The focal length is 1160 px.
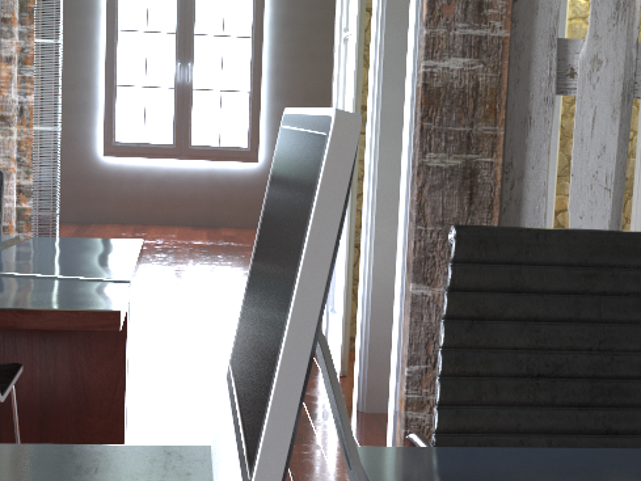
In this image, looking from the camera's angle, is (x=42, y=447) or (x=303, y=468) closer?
(x=42, y=447)

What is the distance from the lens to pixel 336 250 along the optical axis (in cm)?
94

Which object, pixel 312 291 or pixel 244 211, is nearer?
pixel 312 291

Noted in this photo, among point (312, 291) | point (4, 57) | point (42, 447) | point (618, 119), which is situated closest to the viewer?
point (312, 291)

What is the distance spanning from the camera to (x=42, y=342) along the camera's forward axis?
142 inches

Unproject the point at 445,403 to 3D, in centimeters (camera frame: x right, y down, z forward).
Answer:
(22, 29, 206)

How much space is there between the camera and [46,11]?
17.5 ft

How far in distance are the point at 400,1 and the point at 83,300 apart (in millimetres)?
1987

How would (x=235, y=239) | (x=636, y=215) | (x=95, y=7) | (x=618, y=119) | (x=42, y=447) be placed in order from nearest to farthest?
1. (x=42, y=447)
2. (x=618, y=119)
3. (x=636, y=215)
4. (x=235, y=239)
5. (x=95, y=7)

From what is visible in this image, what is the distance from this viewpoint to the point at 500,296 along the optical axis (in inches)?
83.1

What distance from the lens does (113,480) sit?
4.89 feet

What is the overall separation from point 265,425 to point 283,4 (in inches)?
446

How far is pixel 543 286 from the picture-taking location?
6.95 ft

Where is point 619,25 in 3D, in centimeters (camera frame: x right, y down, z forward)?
(63, -45, 243)

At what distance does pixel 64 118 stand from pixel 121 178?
0.82 m

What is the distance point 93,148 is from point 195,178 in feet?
3.53

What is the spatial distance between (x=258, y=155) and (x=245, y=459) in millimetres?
11047

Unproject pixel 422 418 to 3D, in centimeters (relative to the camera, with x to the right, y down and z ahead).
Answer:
(22, 38, 243)

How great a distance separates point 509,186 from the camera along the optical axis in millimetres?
2442

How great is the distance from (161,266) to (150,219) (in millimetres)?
3225

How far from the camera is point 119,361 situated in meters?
3.60

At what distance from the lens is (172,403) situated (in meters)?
4.80

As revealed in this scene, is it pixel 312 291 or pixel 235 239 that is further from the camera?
pixel 235 239
